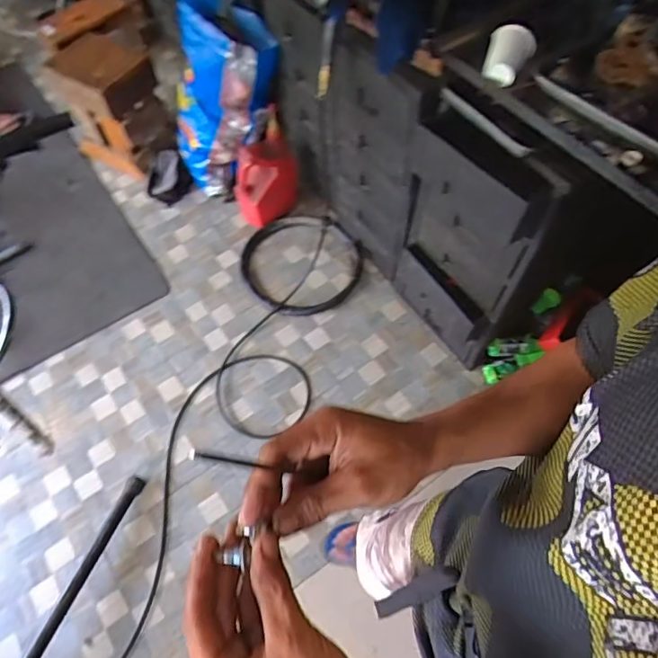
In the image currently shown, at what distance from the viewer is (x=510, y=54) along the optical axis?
923 mm

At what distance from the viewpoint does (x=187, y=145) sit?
1.91 metres

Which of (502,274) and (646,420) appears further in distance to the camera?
(502,274)

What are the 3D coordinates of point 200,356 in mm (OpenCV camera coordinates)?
(-406, 87, 1668)

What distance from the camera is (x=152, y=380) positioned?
1.64 meters

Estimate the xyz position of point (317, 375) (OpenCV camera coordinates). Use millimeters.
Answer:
(-34, 141, 1603)

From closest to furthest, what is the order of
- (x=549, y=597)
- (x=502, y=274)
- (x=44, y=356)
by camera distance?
(x=549, y=597) < (x=502, y=274) < (x=44, y=356)

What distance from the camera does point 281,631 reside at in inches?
11.94

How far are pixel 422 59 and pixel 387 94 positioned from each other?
17.0cm

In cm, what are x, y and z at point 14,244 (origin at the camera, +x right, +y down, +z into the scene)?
(-113.7, -30.4, 190.2)

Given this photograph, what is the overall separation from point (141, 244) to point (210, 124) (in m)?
0.51

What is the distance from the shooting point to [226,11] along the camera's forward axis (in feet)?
5.49

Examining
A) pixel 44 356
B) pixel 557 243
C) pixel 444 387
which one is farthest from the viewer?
pixel 44 356

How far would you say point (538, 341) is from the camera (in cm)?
140.7

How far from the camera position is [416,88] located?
47.10 inches

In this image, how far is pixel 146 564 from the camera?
4.496 feet

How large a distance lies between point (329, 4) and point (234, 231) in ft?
2.98

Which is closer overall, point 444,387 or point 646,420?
point 646,420

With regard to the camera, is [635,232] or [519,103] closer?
[519,103]

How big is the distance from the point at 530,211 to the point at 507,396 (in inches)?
25.99

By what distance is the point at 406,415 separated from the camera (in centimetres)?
154.9

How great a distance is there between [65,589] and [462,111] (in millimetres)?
1473

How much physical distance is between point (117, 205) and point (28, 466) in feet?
3.31
